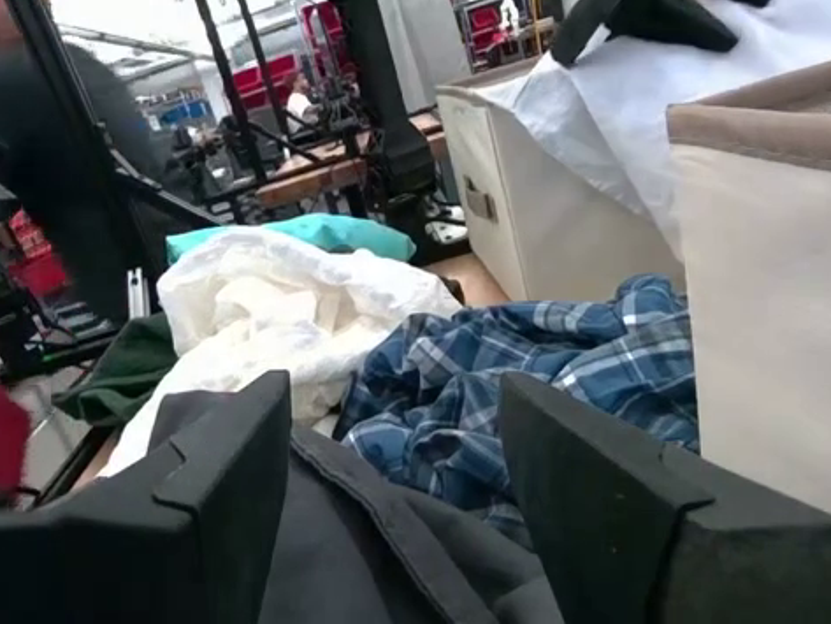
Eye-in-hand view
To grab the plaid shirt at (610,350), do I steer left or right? Right, I think.
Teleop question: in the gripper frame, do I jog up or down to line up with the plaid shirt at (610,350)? You'd move down.
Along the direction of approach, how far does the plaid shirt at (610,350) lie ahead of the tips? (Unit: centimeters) 14.4 centimeters forward.
